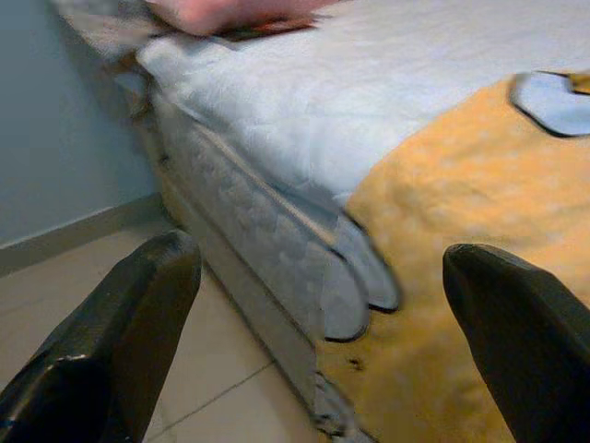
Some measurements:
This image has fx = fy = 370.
lens-to-pixel <502, 233> distance: 249mm
distance between pixel <419, 106> and pixel <322, 112>: 116mm
distance from camera to pixel <419, 106>: 431mm
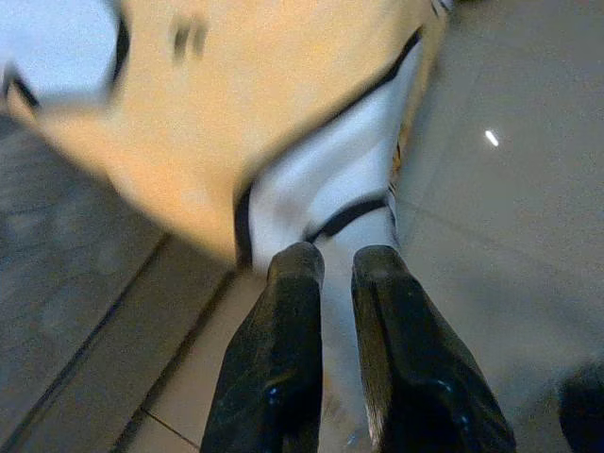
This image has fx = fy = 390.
lens-to-pixel <457, 150> distance: 836mm
distance between pixel <21, 243> and pixel <307, 260>: 325mm
distance from camera to pixel <56, 358>: 421mm
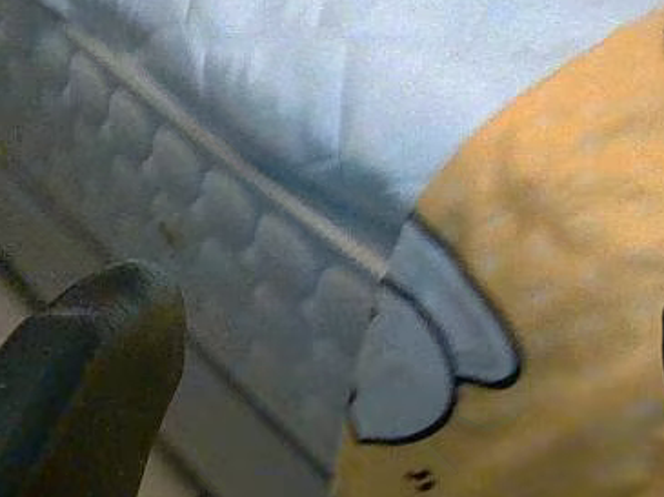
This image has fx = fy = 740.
lens-to-pixel <122, 252> distance: 746mm
distance between pixel <544, 354> and pixel <162, 339>: 291mm
distance from camera to pixel <448, 259>: 397mm
